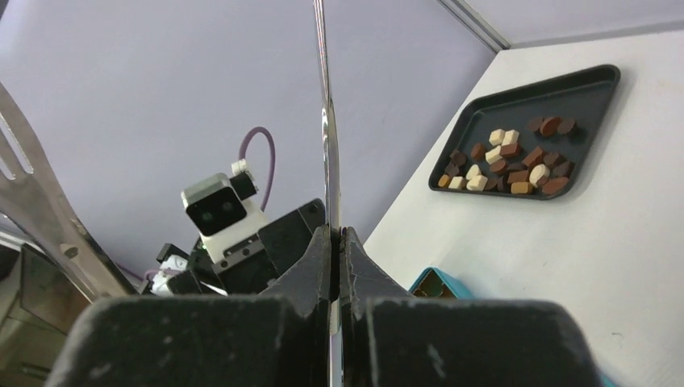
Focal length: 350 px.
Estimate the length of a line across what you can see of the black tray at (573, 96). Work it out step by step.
Real span ≈ 34.1 cm
Opposite edges: (432, 170), (599, 125)
Apparent span = sqrt((599 - 432)^2 + (170 - 125)^2) = 173 px
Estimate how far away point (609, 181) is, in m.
0.462
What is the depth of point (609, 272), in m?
0.407
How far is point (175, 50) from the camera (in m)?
0.755
